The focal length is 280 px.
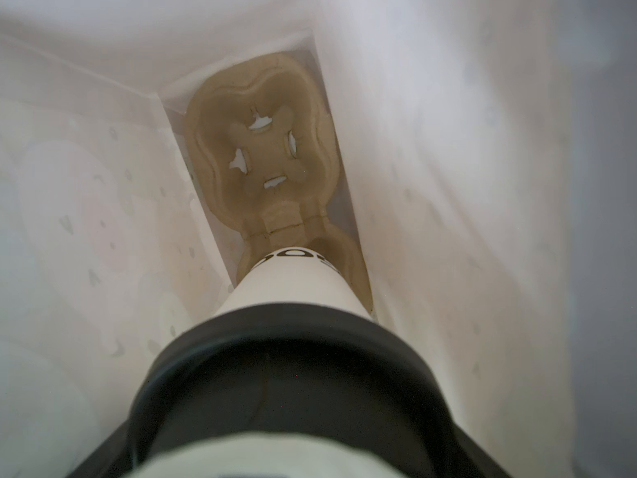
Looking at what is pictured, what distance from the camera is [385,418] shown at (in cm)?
5.9

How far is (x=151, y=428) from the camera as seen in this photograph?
0.059 meters

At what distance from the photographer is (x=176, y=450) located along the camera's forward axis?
4.9 cm

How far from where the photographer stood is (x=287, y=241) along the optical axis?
0.601 ft

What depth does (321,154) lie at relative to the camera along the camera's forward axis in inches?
6.48

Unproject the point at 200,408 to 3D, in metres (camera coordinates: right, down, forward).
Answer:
(-0.025, 0.034, 0.054)

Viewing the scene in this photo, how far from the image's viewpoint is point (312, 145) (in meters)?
0.164

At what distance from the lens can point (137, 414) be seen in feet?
0.185

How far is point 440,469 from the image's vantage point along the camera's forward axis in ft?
0.211

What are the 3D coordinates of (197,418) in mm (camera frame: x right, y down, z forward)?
(-25, 35, 53)

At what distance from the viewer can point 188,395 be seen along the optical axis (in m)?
0.058

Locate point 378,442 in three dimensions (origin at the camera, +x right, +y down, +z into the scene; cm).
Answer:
(1.2, 3.9, 5.5)
